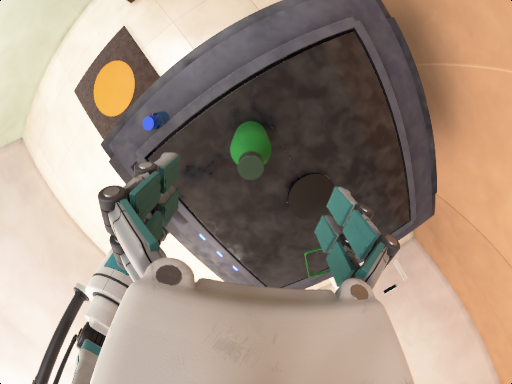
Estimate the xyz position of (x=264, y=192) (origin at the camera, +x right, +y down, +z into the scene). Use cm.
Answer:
(1.9, 0.1, 43.9)

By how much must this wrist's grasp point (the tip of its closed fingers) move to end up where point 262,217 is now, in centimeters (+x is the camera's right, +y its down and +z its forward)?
(1.7, 5.9, 32.3)

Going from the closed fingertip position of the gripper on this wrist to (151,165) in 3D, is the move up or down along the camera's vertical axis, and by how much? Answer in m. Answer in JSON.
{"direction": "up", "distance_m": 0.020}

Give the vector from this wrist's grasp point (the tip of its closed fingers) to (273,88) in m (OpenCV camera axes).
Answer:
(0.035, -0.203, 0.184)

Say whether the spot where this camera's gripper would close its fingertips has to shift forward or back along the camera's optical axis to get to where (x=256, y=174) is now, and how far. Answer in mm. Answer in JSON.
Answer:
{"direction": "forward", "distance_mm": 79}

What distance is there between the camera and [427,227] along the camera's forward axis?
4.455 ft

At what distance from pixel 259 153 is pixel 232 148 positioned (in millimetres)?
51

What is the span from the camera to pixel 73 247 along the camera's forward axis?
1.451 metres

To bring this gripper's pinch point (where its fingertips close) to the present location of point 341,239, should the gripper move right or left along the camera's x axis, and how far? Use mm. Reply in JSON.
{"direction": "right", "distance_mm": 64}

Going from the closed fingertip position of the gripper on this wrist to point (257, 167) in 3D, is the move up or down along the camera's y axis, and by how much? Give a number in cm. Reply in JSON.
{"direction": "up", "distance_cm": 3.3}

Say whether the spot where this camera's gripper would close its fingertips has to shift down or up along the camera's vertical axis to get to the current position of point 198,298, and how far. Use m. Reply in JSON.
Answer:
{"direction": "down", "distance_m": 0.023}

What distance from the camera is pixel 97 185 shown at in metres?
1.397

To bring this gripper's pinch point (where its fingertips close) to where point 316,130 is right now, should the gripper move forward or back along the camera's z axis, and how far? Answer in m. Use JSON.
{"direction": "forward", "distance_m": 0.223}

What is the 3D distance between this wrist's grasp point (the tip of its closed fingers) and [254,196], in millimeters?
295

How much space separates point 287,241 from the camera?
511mm

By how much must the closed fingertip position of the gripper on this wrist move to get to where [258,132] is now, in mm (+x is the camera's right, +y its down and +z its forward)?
(5, -92, 126)

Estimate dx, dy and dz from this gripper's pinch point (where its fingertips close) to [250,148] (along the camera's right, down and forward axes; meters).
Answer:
(-0.006, -0.061, 0.098)

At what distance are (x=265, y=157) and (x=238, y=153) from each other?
0.039m

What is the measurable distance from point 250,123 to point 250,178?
15.1 centimetres

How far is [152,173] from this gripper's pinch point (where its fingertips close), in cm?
7.8
